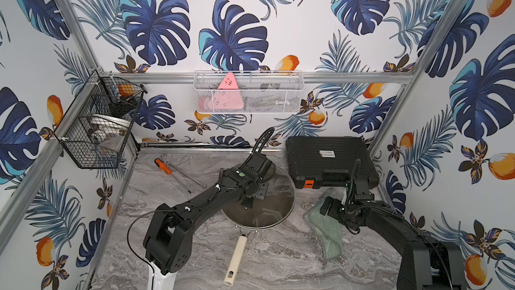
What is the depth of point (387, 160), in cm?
114.2
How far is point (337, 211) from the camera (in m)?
0.842
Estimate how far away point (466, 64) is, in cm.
74.3
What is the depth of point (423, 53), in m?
0.884
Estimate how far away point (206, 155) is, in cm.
122.9
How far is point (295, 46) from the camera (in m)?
0.872
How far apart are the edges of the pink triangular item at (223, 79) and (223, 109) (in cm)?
10.7
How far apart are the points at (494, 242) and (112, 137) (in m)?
1.156
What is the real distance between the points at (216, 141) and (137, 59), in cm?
50.7
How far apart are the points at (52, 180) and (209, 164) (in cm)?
59.7
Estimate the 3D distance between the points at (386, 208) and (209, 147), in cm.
89.3
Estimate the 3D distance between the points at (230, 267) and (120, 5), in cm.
88.2
